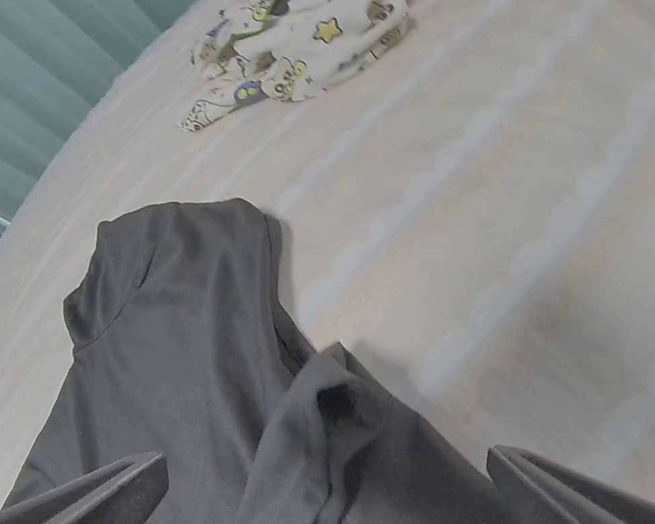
Estimate, in the real 3D scene, the distance from the spot at <124, 347> to the spot at <461, 347>.
[A] 25.6 centimeters [B] 49.0 centimeters
Answer:
[A]
Judge whether the spot at <149, 467> lies more than 5.3 centimeters away from the camera.
[A] No [B] Yes
Answer:
[B]
Depth-wise, which is further back, the spot at <130, 343> or the spot at <392, 247>?
[A] the spot at <392, 247> [B] the spot at <130, 343>
Answer:
[B]
If you measured straight from the spot at <392, 247> to the spot at <130, 343> with a ruler, what would you get?
[A] 21.9 centimeters [B] 12.5 centimeters
Answer:
[A]
